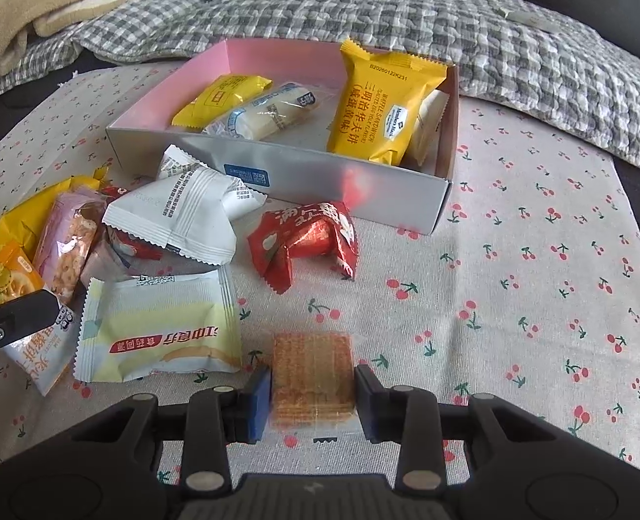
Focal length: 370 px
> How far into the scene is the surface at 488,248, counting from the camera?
About 22.2cm.
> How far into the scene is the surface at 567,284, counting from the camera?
About 20.4cm.
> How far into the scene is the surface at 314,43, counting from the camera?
About 33.0cm.
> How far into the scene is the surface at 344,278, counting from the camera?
About 20.6cm.
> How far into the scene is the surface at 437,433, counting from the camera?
About 7.0cm.
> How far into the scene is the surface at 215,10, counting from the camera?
About 42.4cm.
